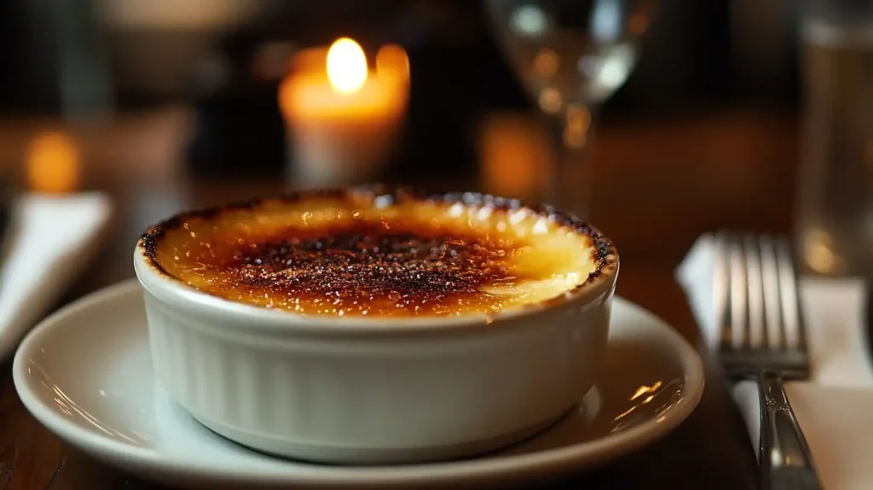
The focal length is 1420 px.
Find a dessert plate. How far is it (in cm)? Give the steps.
Location: (176, 449)
Endpoints: (19, 391), (684, 417)
Size in pixels = √((684 - 19)² + (417 - 391)²) = 666 px
Physical size ≈ 16.5 cm
Distance = focal length · physical size / size in pixels = 1420 · 16.5 / 666 = 35.2 cm
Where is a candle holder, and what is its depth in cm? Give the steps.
Location: (342, 113)
Endpoints: (309, 186), (383, 46)
Size in pixels = √((383 - 309)² + (186 - 46)²) = 158 px
Physical size ≈ 7.4 cm
Distance = focal length · physical size / size in pixels = 1420 · 7.4 / 158 = 66.5 cm
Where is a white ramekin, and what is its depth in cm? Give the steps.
Location: (374, 370)
Endpoints: (154, 367), (594, 374)
Size in pixels = √((594 - 154)² + (374 - 367)²) = 440 px
Physical size ≈ 10.1 cm
Distance = focal length · physical size / size in pixels = 1420 · 10.1 / 440 = 32.6 cm
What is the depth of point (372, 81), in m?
0.684
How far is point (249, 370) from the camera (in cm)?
33.0
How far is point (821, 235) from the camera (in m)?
0.534
